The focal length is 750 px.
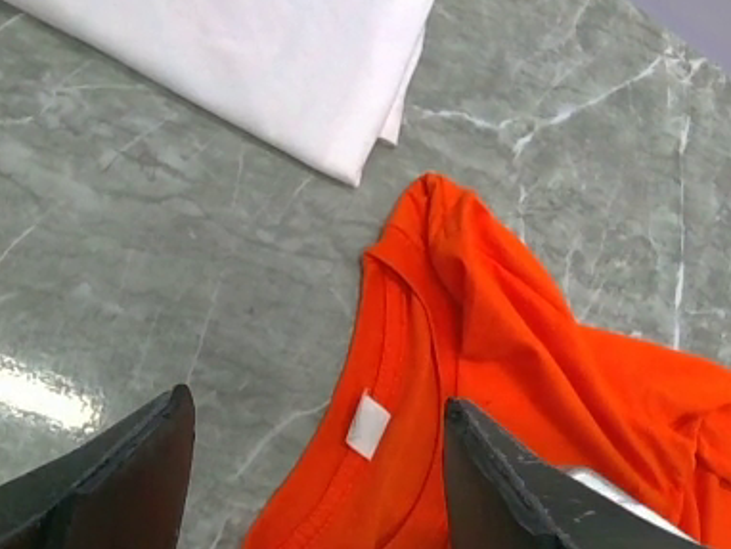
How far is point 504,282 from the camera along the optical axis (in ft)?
1.30

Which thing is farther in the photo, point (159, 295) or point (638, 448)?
point (638, 448)

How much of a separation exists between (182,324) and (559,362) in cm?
20.1

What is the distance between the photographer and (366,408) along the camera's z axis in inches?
14.23

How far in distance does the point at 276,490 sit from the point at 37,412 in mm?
112

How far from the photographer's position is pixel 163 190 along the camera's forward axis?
0.35 metres

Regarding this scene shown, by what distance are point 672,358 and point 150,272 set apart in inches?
12.44

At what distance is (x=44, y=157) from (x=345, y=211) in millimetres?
148

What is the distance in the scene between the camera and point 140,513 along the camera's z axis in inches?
4.36

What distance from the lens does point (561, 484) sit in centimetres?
9.8

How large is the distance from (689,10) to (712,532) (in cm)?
35.1

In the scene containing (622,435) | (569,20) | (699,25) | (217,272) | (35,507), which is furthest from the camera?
(699,25)

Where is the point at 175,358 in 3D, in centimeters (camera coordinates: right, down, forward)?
(-8.7, 3.8, 33.8)

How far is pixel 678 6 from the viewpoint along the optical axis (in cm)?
53.4

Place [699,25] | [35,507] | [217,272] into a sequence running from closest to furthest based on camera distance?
1. [35,507]
2. [217,272]
3. [699,25]

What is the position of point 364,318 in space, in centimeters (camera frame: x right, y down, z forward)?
(-0.1, 2.3, 38.1)

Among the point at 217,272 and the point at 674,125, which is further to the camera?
the point at 674,125

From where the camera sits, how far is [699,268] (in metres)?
0.51

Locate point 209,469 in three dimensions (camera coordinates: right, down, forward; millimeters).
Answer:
(-71, 88, 332)

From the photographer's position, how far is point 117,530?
10.1 centimetres

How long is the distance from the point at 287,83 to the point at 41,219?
0.445 ft

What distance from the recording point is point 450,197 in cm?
40.3

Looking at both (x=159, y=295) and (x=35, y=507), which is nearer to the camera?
(x=35, y=507)
